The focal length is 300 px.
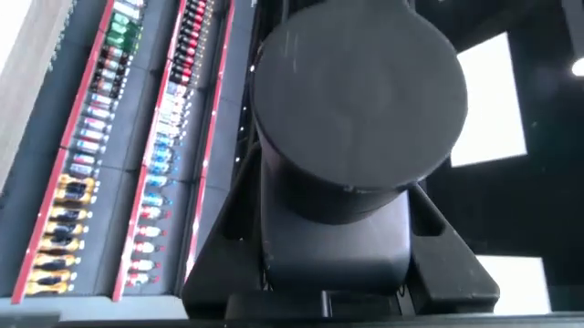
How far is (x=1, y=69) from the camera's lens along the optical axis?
0.302 m

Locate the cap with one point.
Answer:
(355,100)
